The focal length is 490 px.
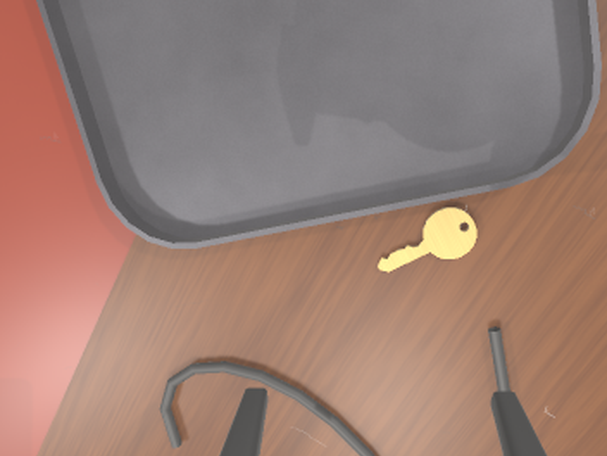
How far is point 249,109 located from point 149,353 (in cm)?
12.6

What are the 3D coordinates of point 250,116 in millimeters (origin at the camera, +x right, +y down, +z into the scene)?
(-21, -45, 205)

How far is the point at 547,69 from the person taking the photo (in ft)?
0.585

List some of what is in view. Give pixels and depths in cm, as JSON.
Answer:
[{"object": "key", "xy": [437, 239], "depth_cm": 19.8}, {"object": "tray", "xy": [311, 25], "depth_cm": 19.3}]

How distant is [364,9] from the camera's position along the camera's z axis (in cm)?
18.8

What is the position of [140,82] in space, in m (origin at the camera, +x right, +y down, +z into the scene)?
(-0.066, -0.059, 0.212)

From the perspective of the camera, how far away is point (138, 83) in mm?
212

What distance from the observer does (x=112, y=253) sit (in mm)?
237

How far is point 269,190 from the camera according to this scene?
0.209 meters

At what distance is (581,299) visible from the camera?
193 mm

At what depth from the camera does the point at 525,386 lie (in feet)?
0.673

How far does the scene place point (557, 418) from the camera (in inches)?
8.06
